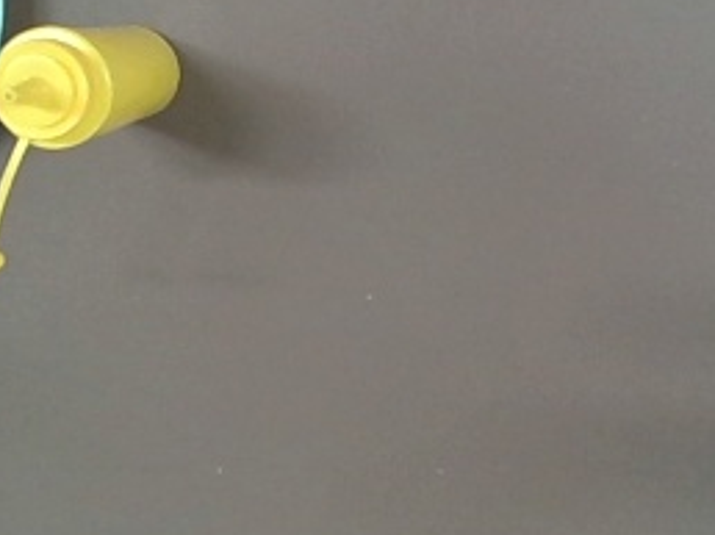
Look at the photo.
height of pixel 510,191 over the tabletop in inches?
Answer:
around 0.0 inches
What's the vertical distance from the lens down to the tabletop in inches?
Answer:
around 21.9 inches
